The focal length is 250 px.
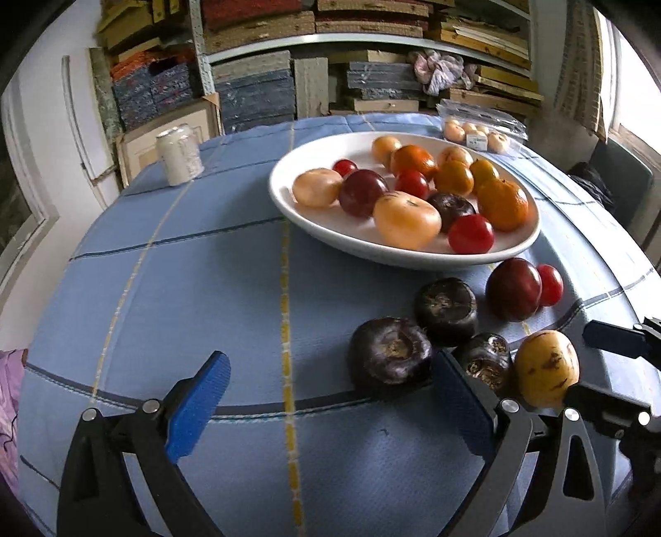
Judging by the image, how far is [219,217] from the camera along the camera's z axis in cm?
24.6

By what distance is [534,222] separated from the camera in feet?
0.520

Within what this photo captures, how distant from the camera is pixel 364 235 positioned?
0.619ft

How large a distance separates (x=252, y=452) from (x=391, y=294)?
0.128m

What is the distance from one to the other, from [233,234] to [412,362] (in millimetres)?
189

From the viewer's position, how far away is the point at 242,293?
0.174m

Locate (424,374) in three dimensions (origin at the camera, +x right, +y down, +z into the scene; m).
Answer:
(0.045, 0.046, 0.112)

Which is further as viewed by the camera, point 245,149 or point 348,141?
point 245,149

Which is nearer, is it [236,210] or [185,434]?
[185,434]

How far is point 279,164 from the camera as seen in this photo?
229 mm

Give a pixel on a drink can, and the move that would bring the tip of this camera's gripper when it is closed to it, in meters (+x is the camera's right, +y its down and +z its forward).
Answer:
[180, 155], offset (-0.223, -0.220, 0.162)

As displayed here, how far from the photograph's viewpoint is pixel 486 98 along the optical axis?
0.910 m

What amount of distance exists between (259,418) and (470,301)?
133mm

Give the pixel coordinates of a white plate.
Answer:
[289, 203]

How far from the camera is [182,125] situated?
288mm

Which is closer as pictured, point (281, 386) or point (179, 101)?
point (281, 386)

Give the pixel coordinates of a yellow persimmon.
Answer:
[545,369]

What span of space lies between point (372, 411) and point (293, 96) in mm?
1382

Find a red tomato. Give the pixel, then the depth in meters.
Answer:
(550,285), 0.132 meters

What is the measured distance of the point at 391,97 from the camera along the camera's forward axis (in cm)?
104.6

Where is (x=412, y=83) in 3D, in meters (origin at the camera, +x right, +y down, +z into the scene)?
(0.427, -1.046, 0.990)

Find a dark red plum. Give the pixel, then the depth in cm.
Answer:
(513, 288), 12.3 cm
